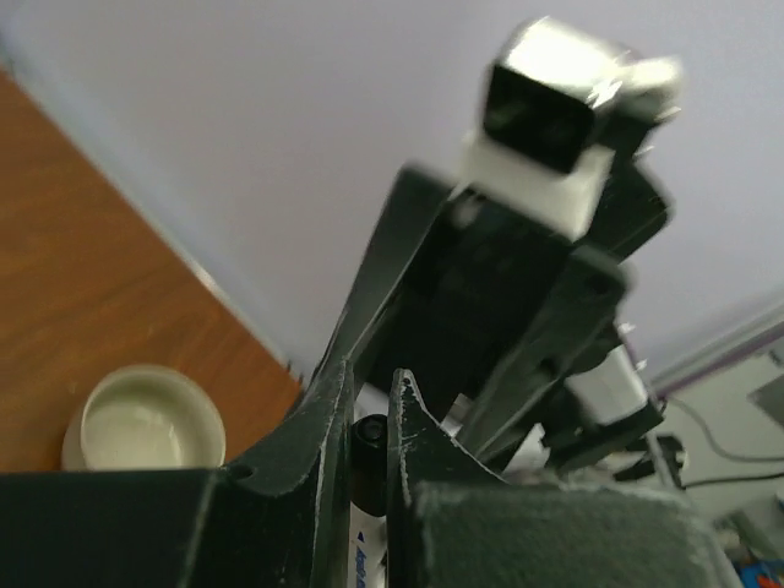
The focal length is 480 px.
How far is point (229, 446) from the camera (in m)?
0.59
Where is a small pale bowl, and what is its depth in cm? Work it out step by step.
Pixel: (148, 417)
Opposite edges: (74, 417), (219, 417)
Apparent span = 219 - 74 = 145 px
Physical span ~ 14.1 cm
Depth = focal length * physical span / apparent span = 480 * 14.1 / 145 = 46.7 cm
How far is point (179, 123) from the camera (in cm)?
71.9
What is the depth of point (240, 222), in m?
0.76
